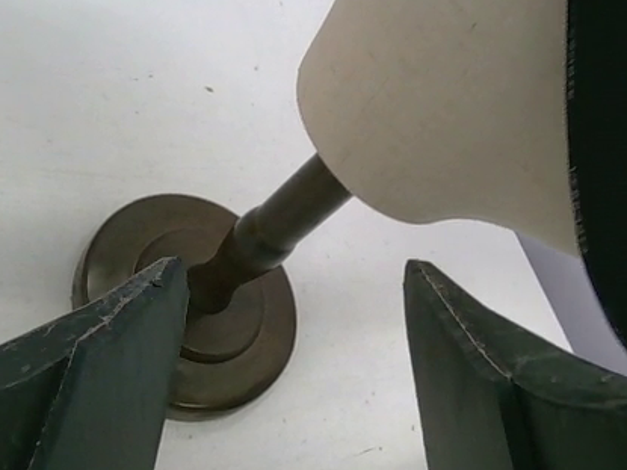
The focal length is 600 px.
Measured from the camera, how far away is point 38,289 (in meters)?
0.355

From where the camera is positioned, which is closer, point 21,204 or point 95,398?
point 95,398

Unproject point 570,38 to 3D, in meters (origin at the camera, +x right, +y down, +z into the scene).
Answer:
(0.061, -0.046, 0.137)

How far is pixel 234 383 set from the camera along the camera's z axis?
37.9 centimetres

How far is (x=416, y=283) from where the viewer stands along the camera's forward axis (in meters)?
0.135

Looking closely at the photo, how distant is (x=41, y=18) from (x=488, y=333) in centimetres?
46.5

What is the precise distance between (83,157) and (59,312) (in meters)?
0.117

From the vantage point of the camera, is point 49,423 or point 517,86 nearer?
point 49,423

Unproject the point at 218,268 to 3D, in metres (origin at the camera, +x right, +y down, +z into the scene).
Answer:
(-0.056, 0.019, 0.352)

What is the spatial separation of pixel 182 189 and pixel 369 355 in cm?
20.0

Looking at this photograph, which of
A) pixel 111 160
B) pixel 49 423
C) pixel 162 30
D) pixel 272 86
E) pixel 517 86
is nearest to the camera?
pixel 49 423

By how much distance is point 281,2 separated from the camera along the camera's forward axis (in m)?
0.666

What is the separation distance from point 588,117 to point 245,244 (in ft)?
0.686

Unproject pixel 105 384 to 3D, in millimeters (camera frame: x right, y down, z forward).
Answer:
(-33, 24, 95)

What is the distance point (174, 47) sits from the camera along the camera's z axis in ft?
1.721

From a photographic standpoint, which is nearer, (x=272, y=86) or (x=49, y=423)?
(x=49, y=423)

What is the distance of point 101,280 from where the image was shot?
0.355 meters

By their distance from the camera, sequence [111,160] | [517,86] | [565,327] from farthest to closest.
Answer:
1. [565,327]
2. [111,160]
3. [517,86]

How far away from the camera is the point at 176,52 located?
523mm

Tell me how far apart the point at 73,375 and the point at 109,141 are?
380 mm

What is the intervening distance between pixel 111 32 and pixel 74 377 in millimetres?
465

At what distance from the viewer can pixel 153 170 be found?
446 millimetres

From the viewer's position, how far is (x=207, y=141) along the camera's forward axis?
0.494 m
